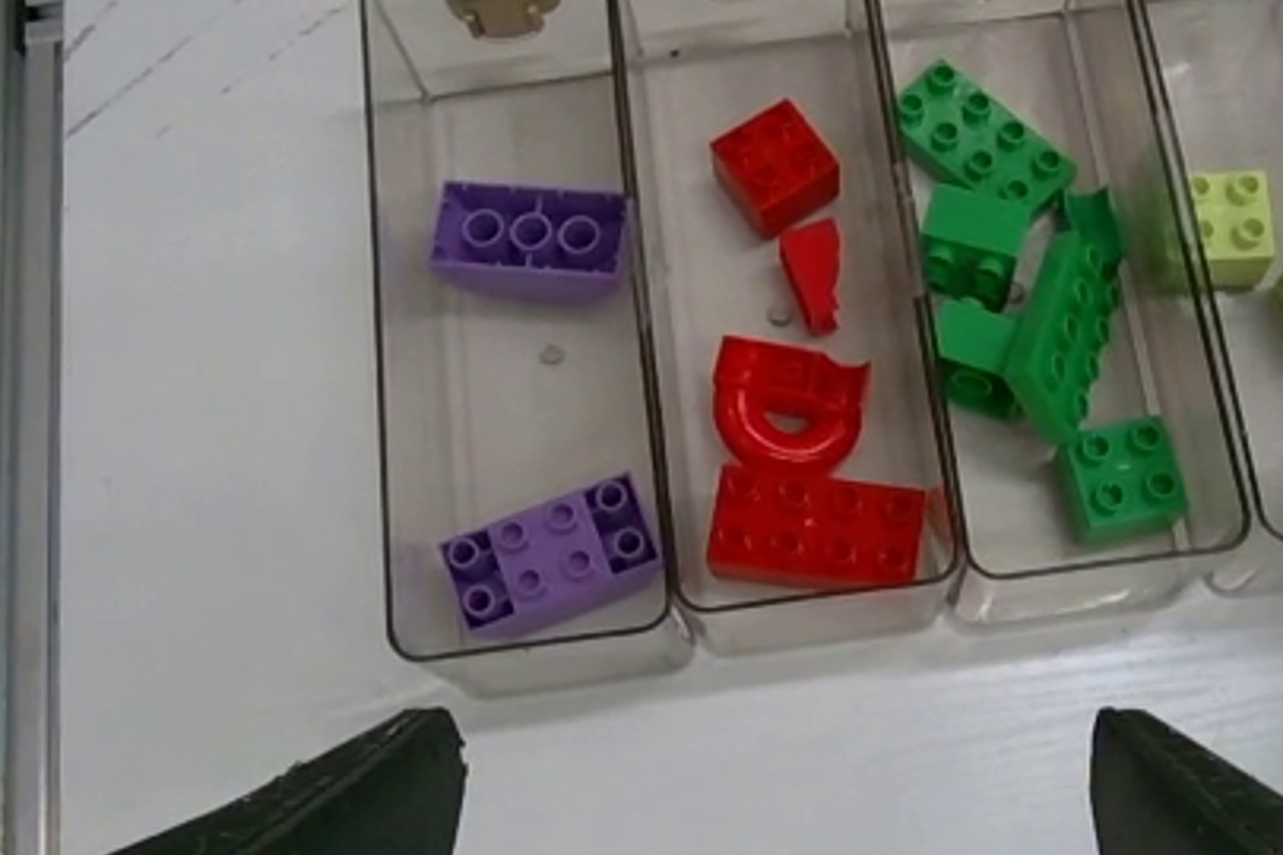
(1) If the green brick at (1126,486) were nudged slightly to the right in the image, would the gap between it and the purple brick at (511,242) in the photo shrink?
Solution: no
(2) A crop window is centered on the purple brick at (511,242). To re-center it on the green brick at (1126,486), which way should it slide, left or right?
Solution: right
